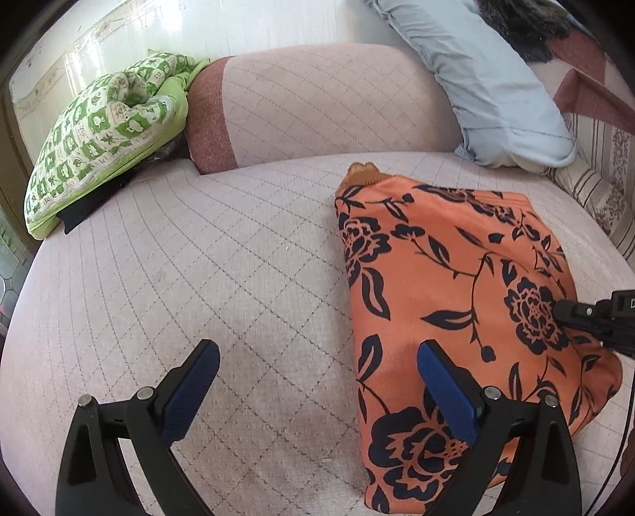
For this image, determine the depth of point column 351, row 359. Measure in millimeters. 173
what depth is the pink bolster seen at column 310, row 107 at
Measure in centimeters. 33.8
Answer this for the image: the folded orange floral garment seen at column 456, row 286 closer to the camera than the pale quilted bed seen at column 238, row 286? yes
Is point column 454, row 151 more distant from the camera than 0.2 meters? yes
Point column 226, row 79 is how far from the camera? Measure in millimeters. 301
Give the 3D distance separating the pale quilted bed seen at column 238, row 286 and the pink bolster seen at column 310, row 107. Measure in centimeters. 31.7
